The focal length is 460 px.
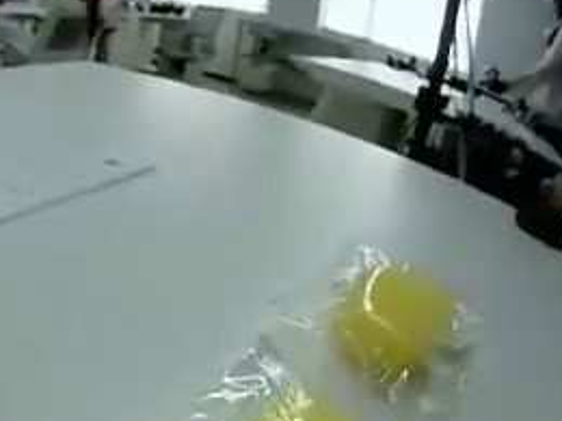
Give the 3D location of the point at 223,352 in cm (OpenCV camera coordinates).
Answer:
(-3.2, 8.4, 26.2)

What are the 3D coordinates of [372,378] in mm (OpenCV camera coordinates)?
(63, 103, 275)

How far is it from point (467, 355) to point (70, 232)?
331mm

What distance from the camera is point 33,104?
0.637 m

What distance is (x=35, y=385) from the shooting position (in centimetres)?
19.5

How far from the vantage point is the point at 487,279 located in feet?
1.501

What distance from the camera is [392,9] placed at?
4411 millimetres

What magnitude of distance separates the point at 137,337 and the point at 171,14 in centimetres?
497.4

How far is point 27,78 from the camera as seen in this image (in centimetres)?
79.9

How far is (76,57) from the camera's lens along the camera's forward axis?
271.5 cm

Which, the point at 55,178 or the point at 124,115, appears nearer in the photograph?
the point at 55,178

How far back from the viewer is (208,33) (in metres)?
4.604

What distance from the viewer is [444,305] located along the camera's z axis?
1.005 feet

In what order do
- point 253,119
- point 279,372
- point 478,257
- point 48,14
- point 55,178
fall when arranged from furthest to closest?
point 48,14, point 253,119, point 478,257, point 55,178, point 279,372

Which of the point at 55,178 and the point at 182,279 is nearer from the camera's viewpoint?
the point at 182,279

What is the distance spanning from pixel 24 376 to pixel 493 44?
4731 millimetres

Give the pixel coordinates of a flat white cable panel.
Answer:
[14, 201]

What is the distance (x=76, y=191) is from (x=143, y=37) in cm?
457.9
